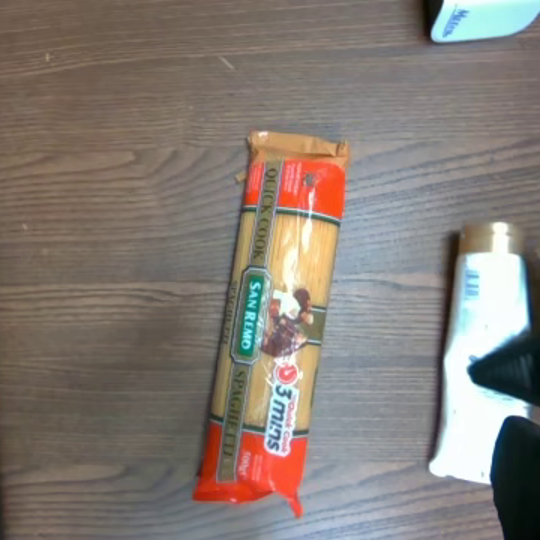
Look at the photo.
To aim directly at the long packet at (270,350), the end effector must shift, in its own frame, down.
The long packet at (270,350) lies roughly 30.8 cm from the fingertips.
